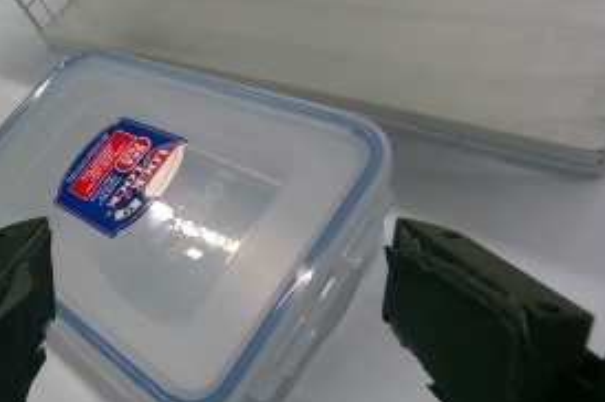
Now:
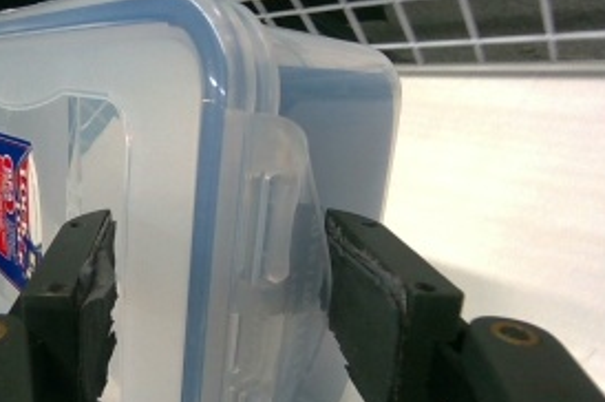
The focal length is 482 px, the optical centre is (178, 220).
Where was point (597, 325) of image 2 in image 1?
out of view
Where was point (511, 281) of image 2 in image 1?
out of view
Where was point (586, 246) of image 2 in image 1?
out of view
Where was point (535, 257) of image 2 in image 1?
out of view
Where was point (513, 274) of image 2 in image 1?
out of view
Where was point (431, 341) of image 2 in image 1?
on the gripper
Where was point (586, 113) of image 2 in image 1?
out of view
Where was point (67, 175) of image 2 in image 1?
moved
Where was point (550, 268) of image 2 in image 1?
out of view
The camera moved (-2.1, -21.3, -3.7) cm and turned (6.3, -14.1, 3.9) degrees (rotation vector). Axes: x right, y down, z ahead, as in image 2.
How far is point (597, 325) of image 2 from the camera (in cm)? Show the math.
Match in image 1: out of view, so can't triangulate
Estimated depth ~ 27.9 cm
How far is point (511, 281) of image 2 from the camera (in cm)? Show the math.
Match in image 1: out of view, so can't triangulate
Estimated depth ~ 31.9 cm
